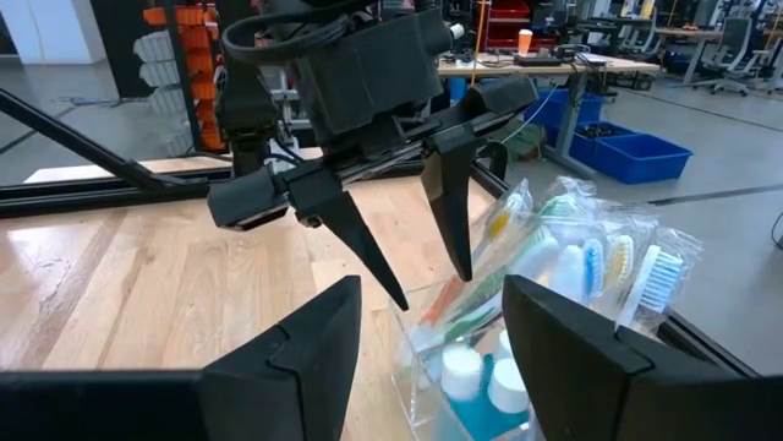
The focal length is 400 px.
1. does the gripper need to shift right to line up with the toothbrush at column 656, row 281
yes
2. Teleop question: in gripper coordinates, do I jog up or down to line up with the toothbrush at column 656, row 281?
down
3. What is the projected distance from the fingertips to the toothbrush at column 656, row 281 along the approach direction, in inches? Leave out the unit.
2.4
